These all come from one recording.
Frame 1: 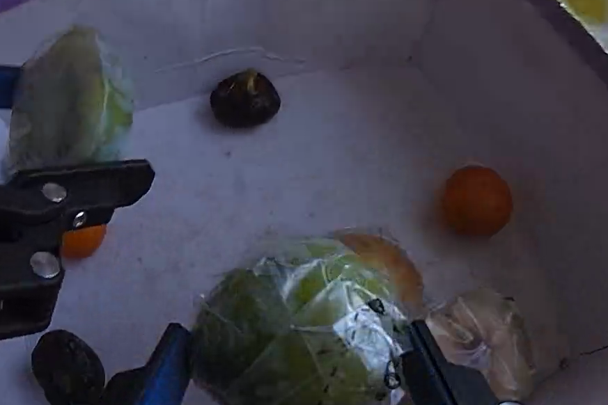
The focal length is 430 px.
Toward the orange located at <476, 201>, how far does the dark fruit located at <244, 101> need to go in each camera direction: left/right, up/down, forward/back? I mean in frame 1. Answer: Right by 12.7 cm, down by 6.1 cm, back by 3.0 cm
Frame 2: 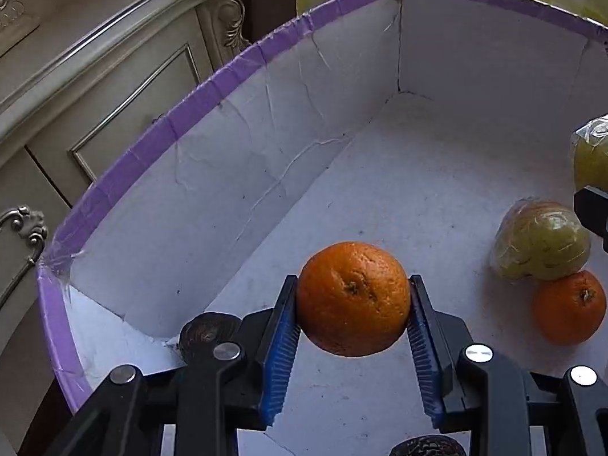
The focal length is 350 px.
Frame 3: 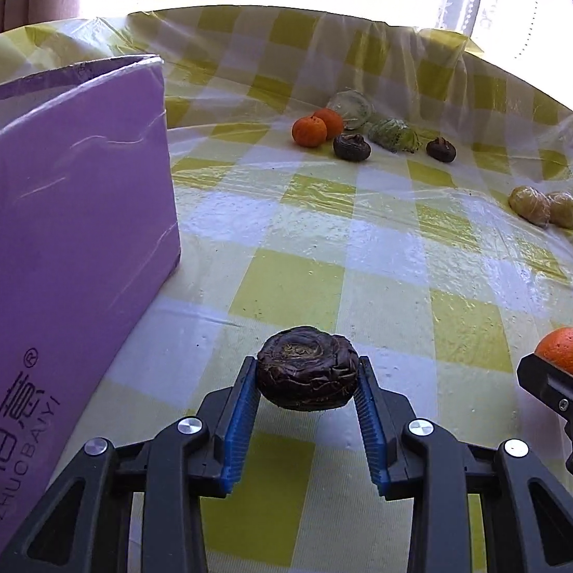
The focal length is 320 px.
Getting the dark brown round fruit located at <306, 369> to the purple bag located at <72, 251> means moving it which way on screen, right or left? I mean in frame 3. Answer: Left
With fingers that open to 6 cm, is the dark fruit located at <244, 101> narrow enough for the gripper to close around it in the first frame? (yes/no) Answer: Yes
